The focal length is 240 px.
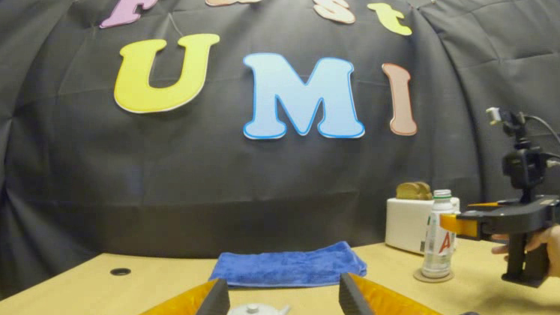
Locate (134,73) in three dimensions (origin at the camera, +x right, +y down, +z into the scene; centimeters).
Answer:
(-47.2, -32.5, 63.9)

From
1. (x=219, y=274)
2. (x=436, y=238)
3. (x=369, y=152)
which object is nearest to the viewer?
(x=436, y=238)

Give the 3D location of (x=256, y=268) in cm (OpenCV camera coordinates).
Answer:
(-5.2, 28.2, 48.5)

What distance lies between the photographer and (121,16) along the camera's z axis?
2.221 feet

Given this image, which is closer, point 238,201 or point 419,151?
point 238,201

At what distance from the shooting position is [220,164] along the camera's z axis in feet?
2.116

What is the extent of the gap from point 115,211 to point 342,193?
2.254ft

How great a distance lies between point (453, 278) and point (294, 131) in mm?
606

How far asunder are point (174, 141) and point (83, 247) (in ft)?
1.740

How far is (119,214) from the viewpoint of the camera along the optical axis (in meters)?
0.574

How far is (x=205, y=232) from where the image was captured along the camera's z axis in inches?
24.34

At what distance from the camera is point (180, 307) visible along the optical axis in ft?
0.300

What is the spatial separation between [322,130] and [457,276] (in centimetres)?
58.1

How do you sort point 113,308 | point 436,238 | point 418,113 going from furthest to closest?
1. point 418,113
2. point 436,238
3. point 113,308

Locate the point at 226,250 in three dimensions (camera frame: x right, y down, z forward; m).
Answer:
(-0.152, 0.298, 0.624)

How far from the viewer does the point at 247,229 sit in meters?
0.637

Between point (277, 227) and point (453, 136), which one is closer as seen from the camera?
point (277, 227)

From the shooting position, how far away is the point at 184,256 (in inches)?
23.85

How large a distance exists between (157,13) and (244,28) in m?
0.393

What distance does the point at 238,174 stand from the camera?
64.9 centimetres

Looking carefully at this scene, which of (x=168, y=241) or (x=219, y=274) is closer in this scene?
(x=219, y=274)

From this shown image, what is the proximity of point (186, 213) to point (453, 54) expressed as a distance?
134.8 centimetres

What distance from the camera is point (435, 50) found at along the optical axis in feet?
2.800
